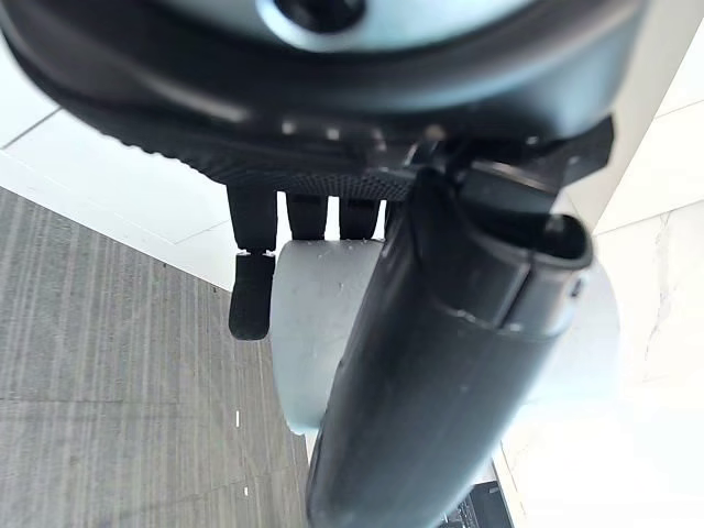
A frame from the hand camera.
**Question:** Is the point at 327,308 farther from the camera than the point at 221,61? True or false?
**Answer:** True

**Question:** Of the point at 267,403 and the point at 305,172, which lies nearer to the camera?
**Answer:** point at 305,172

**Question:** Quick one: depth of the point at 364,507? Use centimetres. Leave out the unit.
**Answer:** 6.4

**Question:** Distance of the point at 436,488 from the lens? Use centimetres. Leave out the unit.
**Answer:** 6.1

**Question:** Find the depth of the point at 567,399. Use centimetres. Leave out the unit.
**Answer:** 9.9

